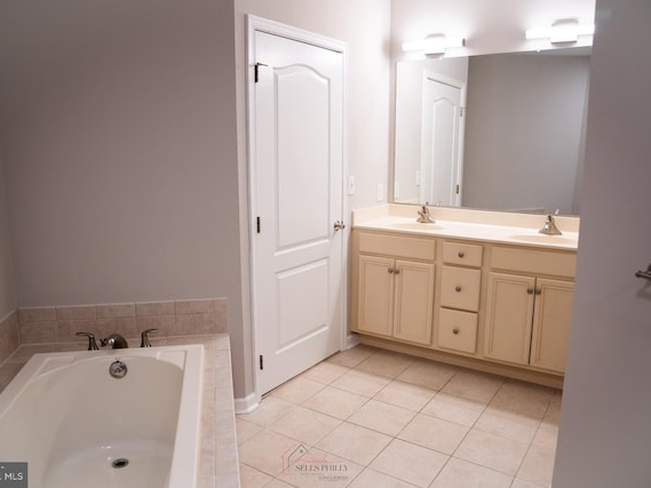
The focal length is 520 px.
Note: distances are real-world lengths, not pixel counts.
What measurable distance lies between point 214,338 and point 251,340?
260 mm

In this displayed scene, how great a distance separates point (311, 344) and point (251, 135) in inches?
56.0

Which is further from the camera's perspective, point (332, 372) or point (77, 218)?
point (332, 372)

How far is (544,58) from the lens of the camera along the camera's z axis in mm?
3345

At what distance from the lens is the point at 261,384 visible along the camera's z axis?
9.68 feet

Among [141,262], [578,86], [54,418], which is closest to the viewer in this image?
[54,418]

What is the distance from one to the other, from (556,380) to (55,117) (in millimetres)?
3078

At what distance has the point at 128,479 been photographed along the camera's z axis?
2.07 meters

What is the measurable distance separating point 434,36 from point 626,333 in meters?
2.68

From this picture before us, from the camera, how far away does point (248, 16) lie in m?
2.59

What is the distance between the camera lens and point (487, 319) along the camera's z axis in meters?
3.22

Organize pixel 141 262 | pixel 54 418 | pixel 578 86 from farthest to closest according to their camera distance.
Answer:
pixel 578 86, pixel 141 262, pixel 54 418

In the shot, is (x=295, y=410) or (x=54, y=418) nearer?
(x=54, y=418)

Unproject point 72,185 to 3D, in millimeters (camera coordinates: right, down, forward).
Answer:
(-1187, -274, 2417)

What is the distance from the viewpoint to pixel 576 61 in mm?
3252

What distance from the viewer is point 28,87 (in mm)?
2304

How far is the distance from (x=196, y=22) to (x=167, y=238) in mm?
1047

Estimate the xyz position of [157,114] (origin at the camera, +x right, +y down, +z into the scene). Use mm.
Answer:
(-804, -618, 2470)

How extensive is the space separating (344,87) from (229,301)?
5.28 ft

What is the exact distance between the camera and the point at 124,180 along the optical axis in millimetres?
2472

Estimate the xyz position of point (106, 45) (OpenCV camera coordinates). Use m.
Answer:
(-1.00, -0.91, 2.36)

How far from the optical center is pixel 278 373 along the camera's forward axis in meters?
3.09

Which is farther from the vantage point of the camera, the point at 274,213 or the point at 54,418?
the point at 274,213
